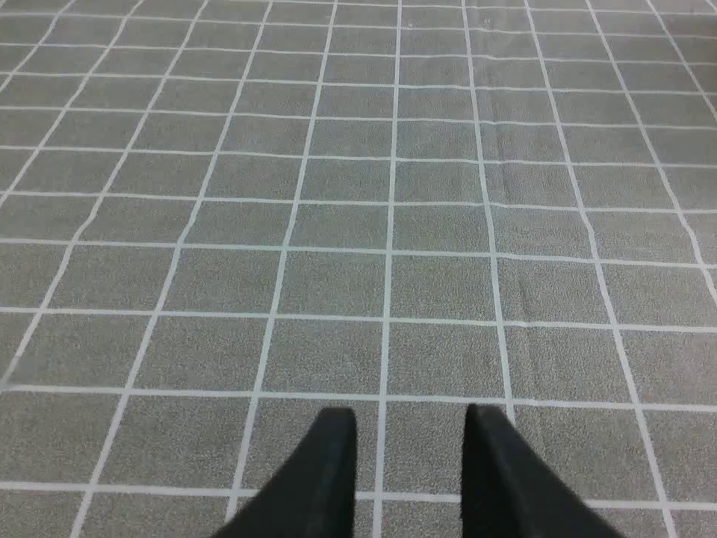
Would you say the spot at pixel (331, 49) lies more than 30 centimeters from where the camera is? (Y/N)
Y

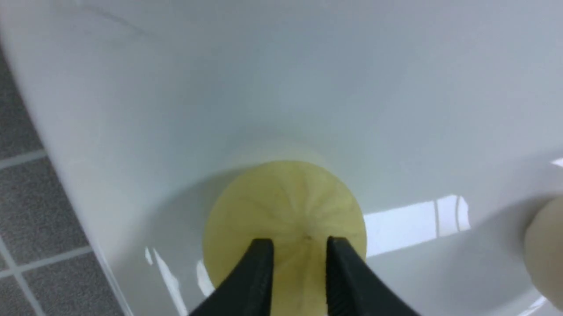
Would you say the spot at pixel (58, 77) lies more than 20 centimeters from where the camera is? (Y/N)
N

